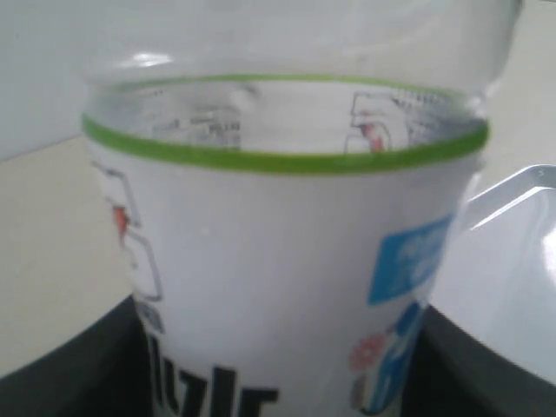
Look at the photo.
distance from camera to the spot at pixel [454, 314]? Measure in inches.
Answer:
9.2 in
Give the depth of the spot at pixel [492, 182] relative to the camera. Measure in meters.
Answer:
0.328 m
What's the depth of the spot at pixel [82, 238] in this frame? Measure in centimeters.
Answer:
29.5 cm
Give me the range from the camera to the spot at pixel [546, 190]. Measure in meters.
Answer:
0.320 m
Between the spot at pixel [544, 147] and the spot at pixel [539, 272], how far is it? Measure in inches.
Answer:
6.4 in
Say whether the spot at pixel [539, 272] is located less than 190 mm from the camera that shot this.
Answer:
nope
